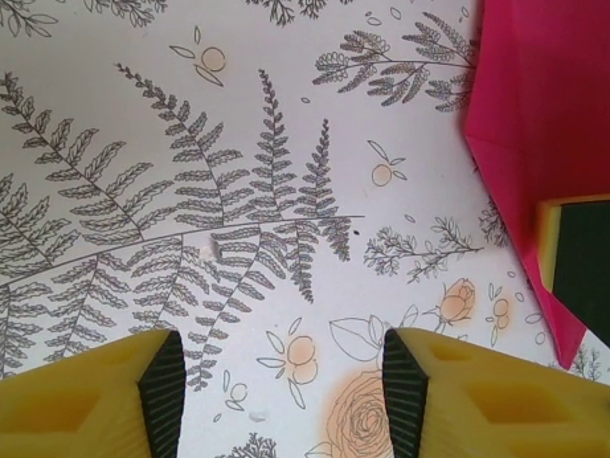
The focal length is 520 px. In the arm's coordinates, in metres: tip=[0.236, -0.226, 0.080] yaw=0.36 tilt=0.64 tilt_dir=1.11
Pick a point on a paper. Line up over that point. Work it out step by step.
Paper: at (585, 72)
Spot straight below the gripper: (174, 274)
Error right in the image ≈ 0.178 m
Error up in the image ≈ 0.068 m
Image right, in the arm's axes = (cos(yaw), sin(yaw)) = (cos(0.36), sin(0.36)) = (0.936, 0.352)
Image up, in the arm's axes = (-sin(yaw), cos(yaw)) = (-0.352, 0.936)
Move = error right × image right + error up × image up = 0.178 × (0.936, 0.352) + 0.068 × (-0.352, 0.936) = (0.143, 0.126) m
New position = tip + move = (0.236, -0.226) + (0.143, 0.126) = (0.379, -0.100) m
Length of the move = √(0.143² + 0.126²) = 0.191 m
Lined up to begin with (within 0.02 m)? 0.191 ≥ 0.02, so no
